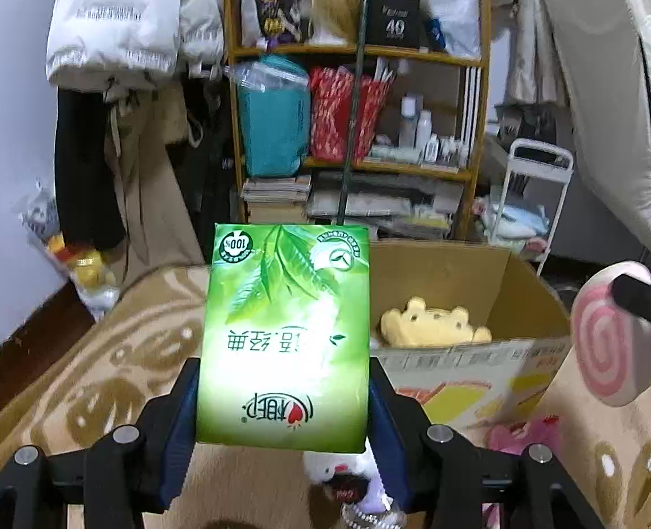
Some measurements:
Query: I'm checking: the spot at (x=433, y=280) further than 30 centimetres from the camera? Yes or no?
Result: Yes
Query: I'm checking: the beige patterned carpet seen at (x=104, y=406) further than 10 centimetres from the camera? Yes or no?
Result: Yes
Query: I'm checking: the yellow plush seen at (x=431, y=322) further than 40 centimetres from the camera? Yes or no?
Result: No
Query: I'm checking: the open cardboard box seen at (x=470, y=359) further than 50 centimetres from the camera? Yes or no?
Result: No
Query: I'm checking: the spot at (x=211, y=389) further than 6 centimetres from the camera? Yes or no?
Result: Yes
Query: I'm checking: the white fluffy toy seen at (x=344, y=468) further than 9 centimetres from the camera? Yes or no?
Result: Yes
